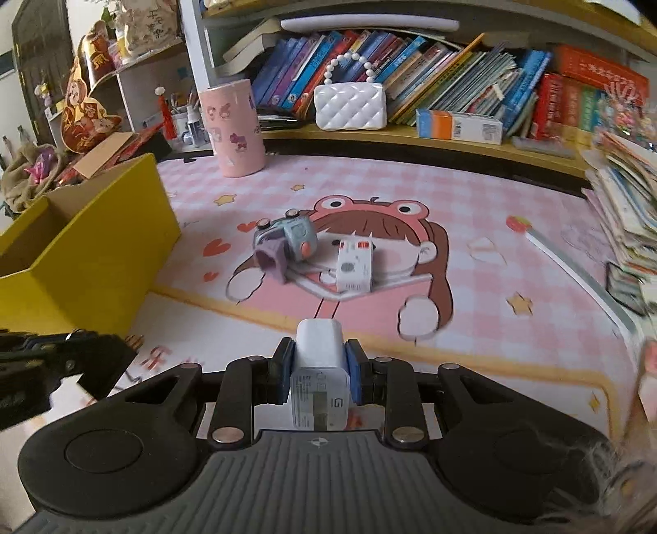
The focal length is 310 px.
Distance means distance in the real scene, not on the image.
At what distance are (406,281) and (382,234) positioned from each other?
7.7 centimetres

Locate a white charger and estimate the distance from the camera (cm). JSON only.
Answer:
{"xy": [320, 370], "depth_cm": 11.3}

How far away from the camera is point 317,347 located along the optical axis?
12.5 centimetres

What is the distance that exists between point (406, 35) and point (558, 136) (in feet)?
1.12

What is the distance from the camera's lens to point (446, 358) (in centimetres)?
20.5

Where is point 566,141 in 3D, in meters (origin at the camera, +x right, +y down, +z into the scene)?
(0.484, -0.257, 0.407)

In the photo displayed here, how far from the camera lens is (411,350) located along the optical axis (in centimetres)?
21.5

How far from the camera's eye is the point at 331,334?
0.13m

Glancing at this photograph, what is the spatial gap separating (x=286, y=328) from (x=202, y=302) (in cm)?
9.3

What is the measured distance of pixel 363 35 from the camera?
0.43 metres

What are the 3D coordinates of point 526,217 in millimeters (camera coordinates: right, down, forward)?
(269, -71, 326)

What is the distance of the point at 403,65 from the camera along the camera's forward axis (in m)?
0.44

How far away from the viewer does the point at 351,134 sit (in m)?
0.50

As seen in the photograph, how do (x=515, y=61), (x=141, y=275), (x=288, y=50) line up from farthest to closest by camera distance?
(x=288, y=50), (x=515, y=61), (x=141, y=275)

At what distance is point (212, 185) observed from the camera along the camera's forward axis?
1.623 feet

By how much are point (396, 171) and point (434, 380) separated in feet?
1.39

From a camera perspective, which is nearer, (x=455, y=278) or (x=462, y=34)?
(x=455, y=278)

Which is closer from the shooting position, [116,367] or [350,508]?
[350,508]
